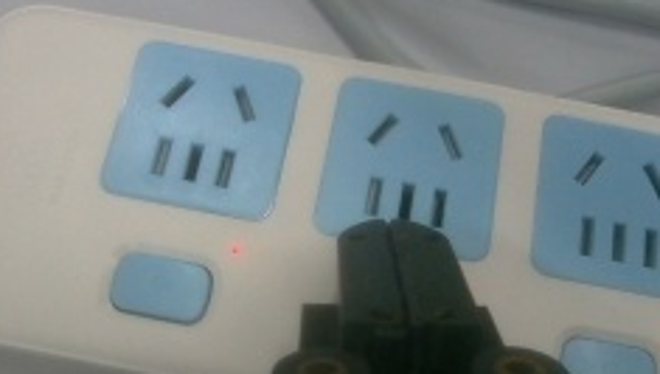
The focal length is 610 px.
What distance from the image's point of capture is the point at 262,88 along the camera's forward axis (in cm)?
12.6

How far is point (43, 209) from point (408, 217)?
70 mm

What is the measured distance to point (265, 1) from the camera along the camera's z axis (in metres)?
0.169

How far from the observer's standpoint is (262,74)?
0.415 ft

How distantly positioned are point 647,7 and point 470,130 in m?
0.078

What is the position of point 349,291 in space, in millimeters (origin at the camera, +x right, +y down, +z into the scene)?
(3, 14, 81)

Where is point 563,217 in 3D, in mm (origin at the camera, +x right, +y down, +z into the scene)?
(46, 6, 119)

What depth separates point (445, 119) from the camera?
125mm

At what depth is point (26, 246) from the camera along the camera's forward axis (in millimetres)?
114

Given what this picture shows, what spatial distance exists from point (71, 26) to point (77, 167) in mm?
32

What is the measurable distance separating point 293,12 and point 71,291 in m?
0.095

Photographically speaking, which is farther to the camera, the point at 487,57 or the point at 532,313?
the point at 487,57

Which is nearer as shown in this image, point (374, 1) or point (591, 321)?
point (591, 321)

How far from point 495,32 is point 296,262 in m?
0.093

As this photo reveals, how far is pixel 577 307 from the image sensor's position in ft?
0.371

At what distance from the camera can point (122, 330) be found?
10.9cm

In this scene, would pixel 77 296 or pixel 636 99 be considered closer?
pixel 77 296

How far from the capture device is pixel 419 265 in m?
0.085

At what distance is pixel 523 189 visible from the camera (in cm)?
12.0

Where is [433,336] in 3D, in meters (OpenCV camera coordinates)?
(0.013, 0.018, 0.074)

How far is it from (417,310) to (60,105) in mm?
86
